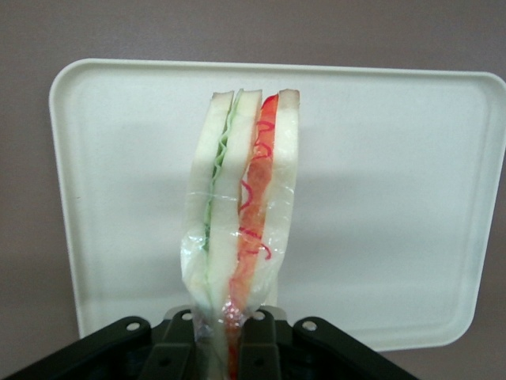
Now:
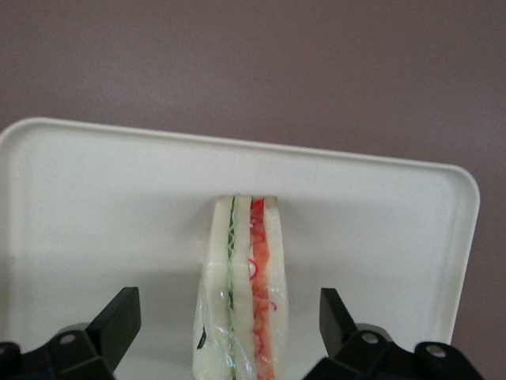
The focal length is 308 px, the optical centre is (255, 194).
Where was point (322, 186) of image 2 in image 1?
[356, 105]
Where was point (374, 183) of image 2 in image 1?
[406, 98]
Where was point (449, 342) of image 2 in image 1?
[483, 249]
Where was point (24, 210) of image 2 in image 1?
[85, 149]
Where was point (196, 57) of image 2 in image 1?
out of view
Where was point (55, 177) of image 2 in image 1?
[108, 115]
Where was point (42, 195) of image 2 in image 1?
[98, 133]
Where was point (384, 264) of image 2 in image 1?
[419, 178]
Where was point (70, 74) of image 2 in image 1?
[111, 12]
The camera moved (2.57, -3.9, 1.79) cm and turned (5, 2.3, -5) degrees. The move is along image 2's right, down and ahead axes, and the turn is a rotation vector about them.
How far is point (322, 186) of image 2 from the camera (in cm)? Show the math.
Match in image 1: (356, 105)
Lens distortion: small
Without the rotation = (356, 105) rotated by (-5, -2.3, 5) degrees = (347, 143)
Disparity in y = 143 − 186 = -43 px
Pixels from centre = 143 − 194 = -51 px
Depth = (focal length × move down − pixels from centre × move ahead) / disparity = (308 × (-3.9) − (-51) × 1.79) / (-43) = (-1201.2 − (-91.29)) / (-43) = -1109.91 / (-43) = 25.8 cm
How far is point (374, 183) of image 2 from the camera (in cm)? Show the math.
Match in image 1: (406, 98)
Lens distortion: small
Without the rotation = (406, 98) rotated by (-5, -2.3, 5) degrees = (394, 141)
Disparity in y = 141 − 183 = -42 px
Pixels from centre = 141 − 194 = -53 px
Depth = (focal length × move down − pixels from centre × move ahead) / disparity = (308 × (-3.9) − (-53) × 1.79) / (-42) = (-1201.2 − (-94.87)) / (-42) = -1106.33 / (-42) = 26.3 cm
